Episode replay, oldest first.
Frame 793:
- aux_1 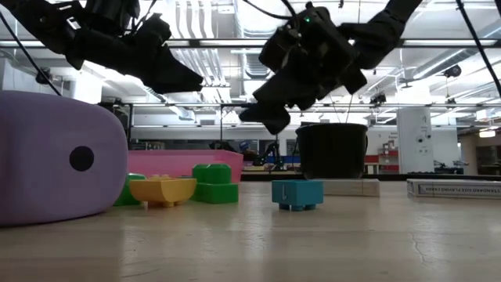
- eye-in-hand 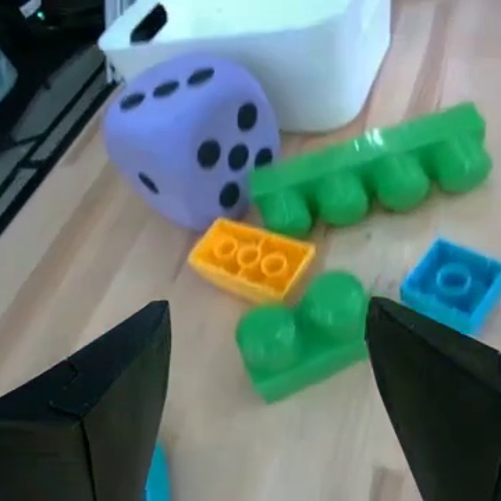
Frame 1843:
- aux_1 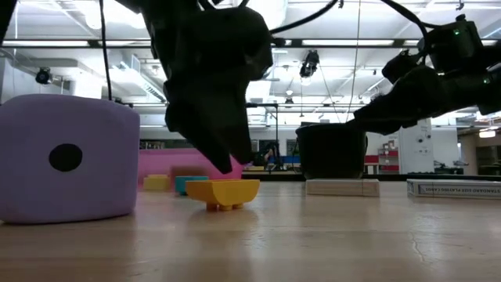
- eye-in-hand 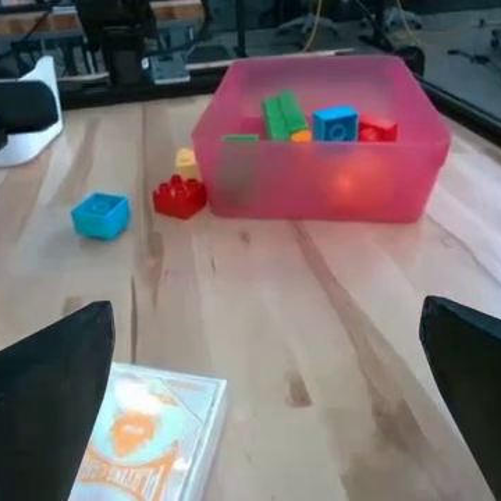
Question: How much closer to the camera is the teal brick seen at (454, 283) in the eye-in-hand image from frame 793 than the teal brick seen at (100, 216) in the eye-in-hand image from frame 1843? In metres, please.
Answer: 0.148m

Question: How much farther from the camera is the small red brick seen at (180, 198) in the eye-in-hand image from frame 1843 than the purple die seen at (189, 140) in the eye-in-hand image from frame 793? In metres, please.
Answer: 0.125m

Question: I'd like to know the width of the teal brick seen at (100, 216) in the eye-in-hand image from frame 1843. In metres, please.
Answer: 0.043m

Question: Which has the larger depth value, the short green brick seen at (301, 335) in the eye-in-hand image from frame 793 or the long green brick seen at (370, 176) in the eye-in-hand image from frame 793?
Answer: the long green brick

